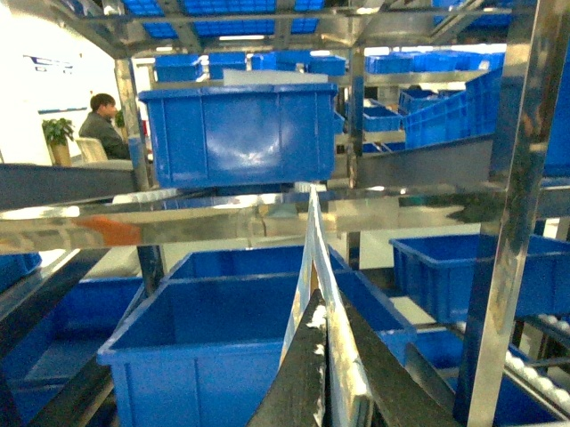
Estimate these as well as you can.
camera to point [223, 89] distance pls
Around 0.611 m

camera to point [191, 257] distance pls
Around 1.146 m

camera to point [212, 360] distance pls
Around 0.512 m

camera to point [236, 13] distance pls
Around 0.769 m

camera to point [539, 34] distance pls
Around 0.327 m

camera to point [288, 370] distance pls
Around 0.069 m

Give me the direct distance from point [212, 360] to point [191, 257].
Around 0.673 m

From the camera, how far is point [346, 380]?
Around 0.069 m

